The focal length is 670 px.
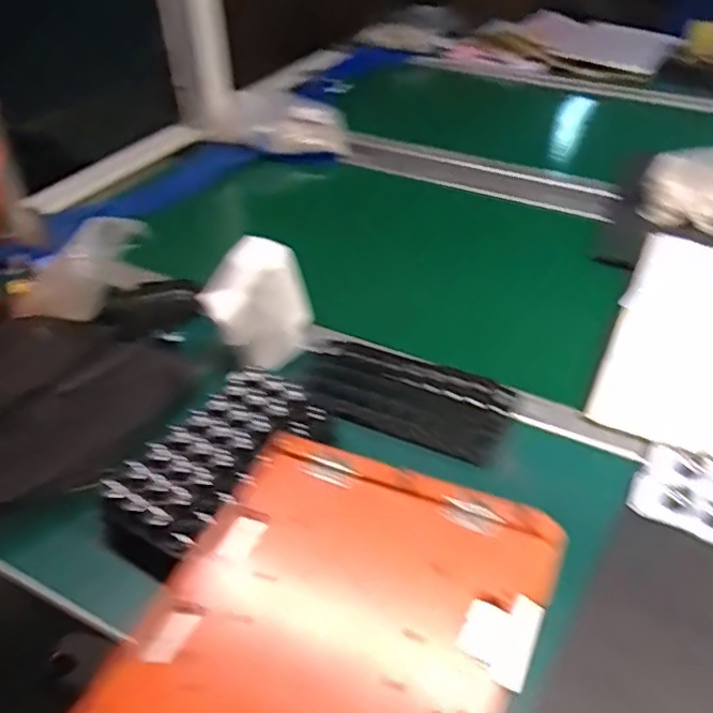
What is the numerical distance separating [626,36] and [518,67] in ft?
0.749

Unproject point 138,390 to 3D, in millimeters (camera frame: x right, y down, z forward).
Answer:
(-215, 35, 667)

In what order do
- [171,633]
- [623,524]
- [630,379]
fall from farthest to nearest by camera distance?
[630,379] → [623,524] → [171,633]

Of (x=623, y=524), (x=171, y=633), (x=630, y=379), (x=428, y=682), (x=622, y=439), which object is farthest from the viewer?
(x=630, y=379)

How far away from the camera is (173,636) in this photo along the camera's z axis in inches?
12.13

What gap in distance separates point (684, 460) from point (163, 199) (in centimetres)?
81.2

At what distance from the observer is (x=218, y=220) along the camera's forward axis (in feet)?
3.448

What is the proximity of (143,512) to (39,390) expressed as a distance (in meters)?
0.200

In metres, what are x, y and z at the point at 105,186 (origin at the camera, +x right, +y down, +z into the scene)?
(-0.384, -0.257, 1.060)

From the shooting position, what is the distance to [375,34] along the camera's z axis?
147.3cm

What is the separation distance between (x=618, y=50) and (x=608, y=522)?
1258mm

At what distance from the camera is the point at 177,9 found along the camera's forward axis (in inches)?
45.24

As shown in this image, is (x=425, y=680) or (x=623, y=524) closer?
(x=425, y=680)

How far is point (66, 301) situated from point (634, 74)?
1.294m

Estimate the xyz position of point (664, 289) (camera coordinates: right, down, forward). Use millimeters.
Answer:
(353, -75, 766)

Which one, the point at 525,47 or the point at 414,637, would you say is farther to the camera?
the point at 525,47

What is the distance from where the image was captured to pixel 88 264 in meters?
0.715

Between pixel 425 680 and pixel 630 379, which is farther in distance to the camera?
pixel 630 379

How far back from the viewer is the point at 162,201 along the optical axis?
103.8 centimetres

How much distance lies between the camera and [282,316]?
2.187 feet

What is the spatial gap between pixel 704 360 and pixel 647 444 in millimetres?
171

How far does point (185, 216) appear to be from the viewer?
1.038 meters

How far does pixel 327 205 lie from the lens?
3.564 ft
